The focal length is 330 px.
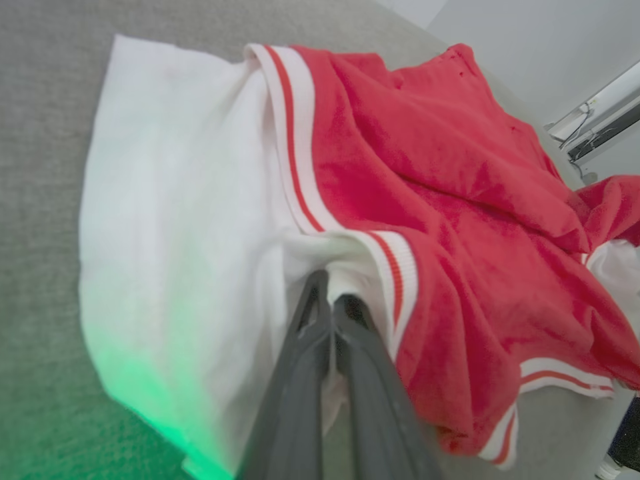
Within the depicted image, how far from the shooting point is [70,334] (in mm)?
87

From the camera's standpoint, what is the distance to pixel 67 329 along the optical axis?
3.42 inches

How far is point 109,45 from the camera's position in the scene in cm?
13.3

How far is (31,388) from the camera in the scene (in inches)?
3.08
